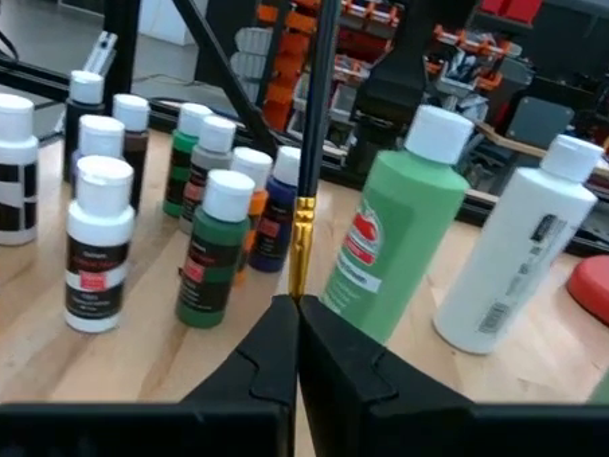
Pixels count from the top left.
Were the green bottle at [414, 191] and the taller white bottle at [542, 209] swapped, would the camera then see the green bottle at [414, 191] to the left or right of the taller white bottle at [542, 209]? -> right
If the taller white bottle at [542, 209] is going to bump into the green bottle at [414, 191] by moving sideways, it has to move which way in the picture, right or left? -> left
